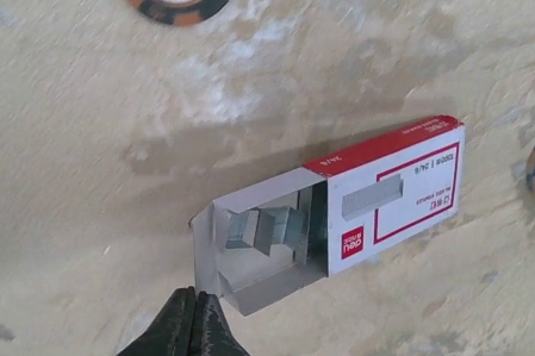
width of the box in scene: 3.9 centimetres.
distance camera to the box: 16.8 centimetres.
